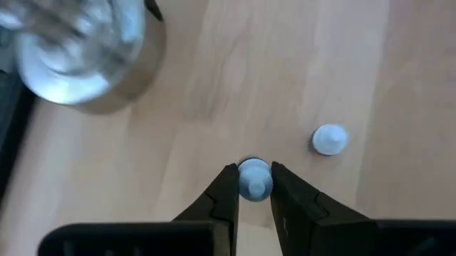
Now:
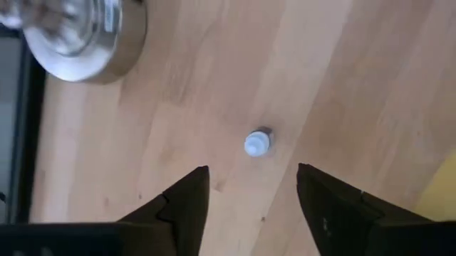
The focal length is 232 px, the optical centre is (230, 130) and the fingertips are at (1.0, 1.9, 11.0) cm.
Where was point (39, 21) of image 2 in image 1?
[44, 31]
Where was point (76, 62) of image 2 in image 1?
[75, 83]
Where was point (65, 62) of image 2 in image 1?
[60, 84]
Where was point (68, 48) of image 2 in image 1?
[68, 65]
